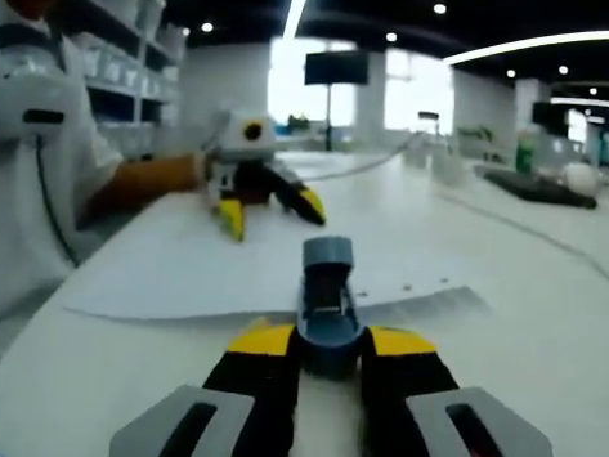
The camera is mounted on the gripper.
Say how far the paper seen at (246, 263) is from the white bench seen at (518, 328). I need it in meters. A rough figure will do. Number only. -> 0.20
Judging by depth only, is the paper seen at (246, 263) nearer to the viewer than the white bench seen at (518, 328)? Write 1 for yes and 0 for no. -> 0
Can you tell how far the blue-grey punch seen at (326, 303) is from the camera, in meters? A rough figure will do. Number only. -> 0.12
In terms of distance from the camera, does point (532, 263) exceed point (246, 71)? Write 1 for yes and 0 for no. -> 0
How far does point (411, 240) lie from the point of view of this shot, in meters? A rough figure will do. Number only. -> 0.26
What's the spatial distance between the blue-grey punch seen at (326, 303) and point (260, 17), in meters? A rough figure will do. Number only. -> 4.36
